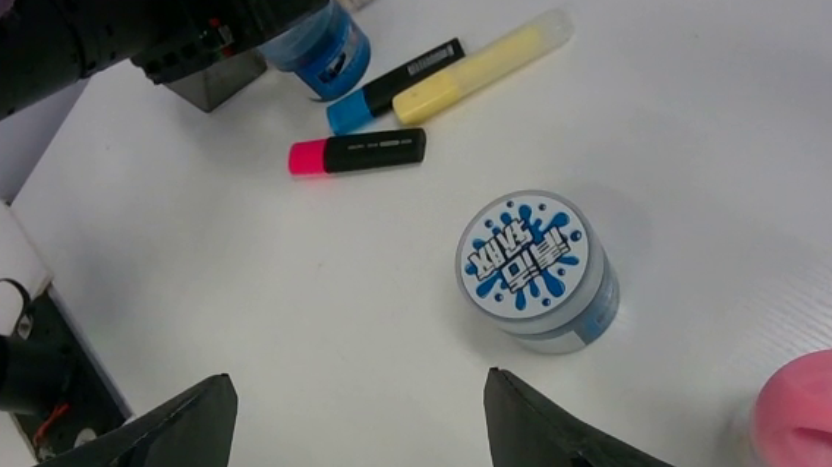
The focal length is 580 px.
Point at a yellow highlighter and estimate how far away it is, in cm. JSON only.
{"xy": [550, 28], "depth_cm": 34.9}
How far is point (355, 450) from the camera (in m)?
0.353
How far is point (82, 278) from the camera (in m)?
0.547
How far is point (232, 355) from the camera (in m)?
0.424
